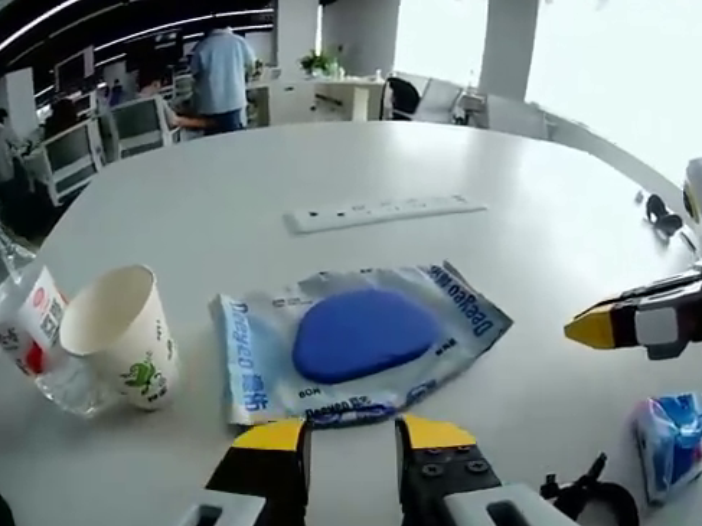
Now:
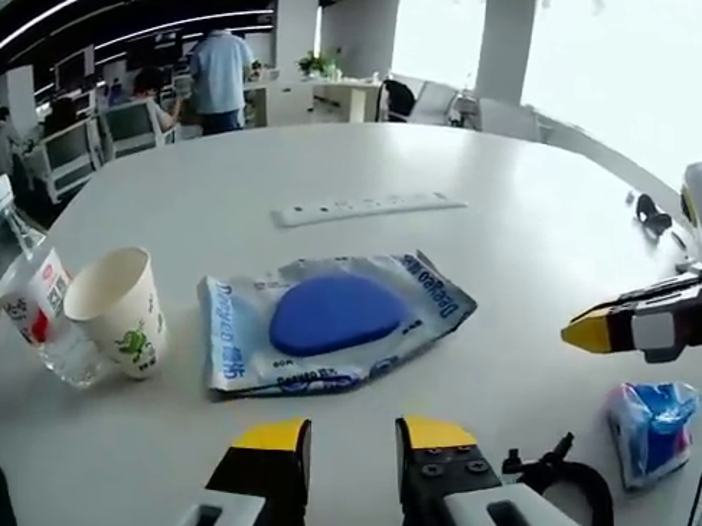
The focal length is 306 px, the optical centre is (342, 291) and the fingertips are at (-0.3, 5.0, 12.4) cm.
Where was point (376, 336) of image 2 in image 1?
[409, 358]
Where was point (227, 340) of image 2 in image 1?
[246, 367]
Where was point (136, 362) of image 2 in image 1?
[144, 394]
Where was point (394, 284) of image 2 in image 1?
[422, 299]
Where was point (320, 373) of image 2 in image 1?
[352, 403]
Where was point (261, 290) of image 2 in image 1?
[281, 308]
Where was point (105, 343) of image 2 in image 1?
[110, 375]
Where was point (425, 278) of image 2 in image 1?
[456, 292]
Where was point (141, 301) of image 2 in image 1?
[148, 329]
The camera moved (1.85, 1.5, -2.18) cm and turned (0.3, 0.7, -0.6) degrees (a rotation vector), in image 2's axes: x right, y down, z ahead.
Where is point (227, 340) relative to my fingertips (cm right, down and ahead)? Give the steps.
Same point in image 1: (246, 367)
Lens distortion: small
Without the rotation = (246, 367) rotated by (-0.3, -0.7, 0.6) degrees = (241, 368)
Shift in y = 368 - 340 = 28 px
Pixels from centre = 368 - 291 = 77 px
Depth = (focal length * move down - pixels from centre * move ahead) / shift = (306 * 1.5 - 77 * (-2.18)) / 28 = (459 - (-167.86)) / 28 = 626.86 / 28 = 22.4 cm
Right of the camera ~ -9.0 cm
Down from the camera ~ 3.8 cm
Offset = (right, down, depth) - fingertips = (-9.0, 3.8, 22.4) - (-0.3, 5.0, 12.4) = (-8.7, -1.2, 10.0) cm
Is that point where the fingertips would close? no
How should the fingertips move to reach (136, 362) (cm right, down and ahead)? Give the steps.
Same point in image 1: (144, 394)
Lens distortion: too large to triangulate
Depth ~ 17.6 cm
Right of the camera ~ -14.6 cm
Down from the camera ~ 5.0 cm
Offset = (right, down, depth) - fingertips = (-14.6, 5.0, 17.6) - (-0.3, 5.0, 12.4) = (-14.3, 0.0, 5.2) cm
Is that point where the fingertips would close? no
